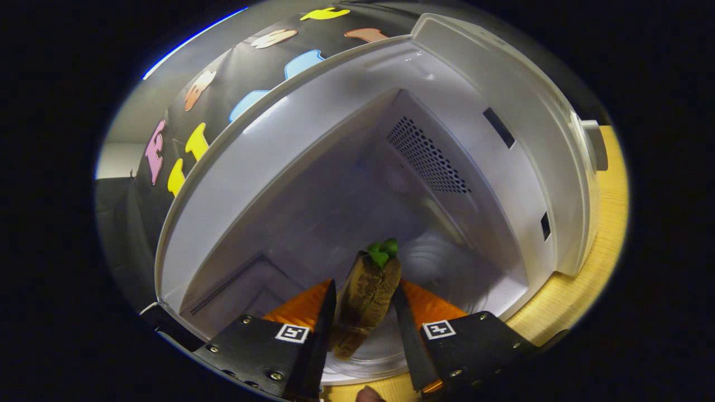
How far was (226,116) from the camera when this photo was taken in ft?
1.143

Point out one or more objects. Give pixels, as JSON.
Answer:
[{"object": "white microwave", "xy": [347, 134]}, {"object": "glass turntable", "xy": [442, 262]}, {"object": "food", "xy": [365, 298]}, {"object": "perforated vent", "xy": [427, 157]}, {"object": "light wooden table", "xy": [597, 268]}, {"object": "person", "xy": [368, 395]}]
